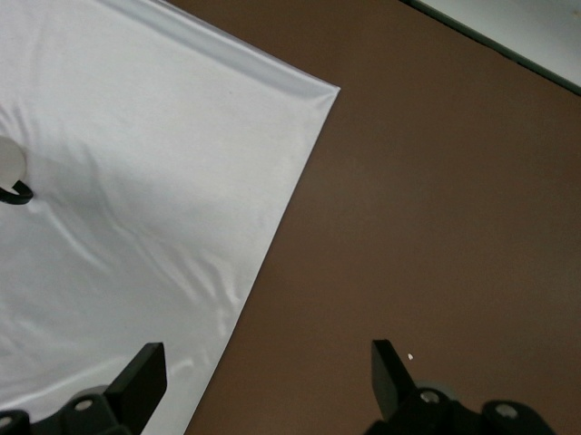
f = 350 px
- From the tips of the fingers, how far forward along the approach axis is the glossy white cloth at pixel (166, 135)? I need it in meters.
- 0.387 meters
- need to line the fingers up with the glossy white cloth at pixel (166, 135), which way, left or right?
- left
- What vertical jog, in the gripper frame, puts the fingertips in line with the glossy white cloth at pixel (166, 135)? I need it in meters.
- 0.143 meters up
